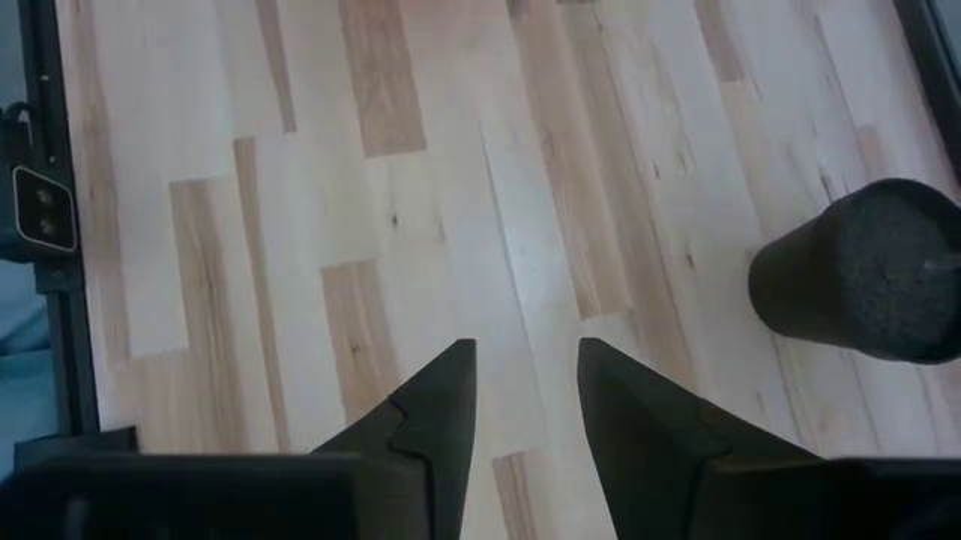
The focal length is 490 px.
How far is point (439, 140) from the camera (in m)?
0.367
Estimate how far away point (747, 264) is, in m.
0.401
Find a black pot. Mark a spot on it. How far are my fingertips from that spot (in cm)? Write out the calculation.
Where the fingertips would meet: at (530, 356), depth ≈ 10.9 cm
Black pot: at (849, 293), depth ≈ 30.6 cm
Forward = object depth - fingertip depth = 30.6 - 10.9 = 19.7 cm
Right of the fingertips ≈ 22.1 cm
Down from the fingertips ≈ -0.6 cm
Total distance = sqrt(forward^2 + right^2 + down^2) = sqrt(19.7^2 + 22.1^2 + (-0.6)^2) = 29.6 cm
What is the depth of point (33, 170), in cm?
29.5
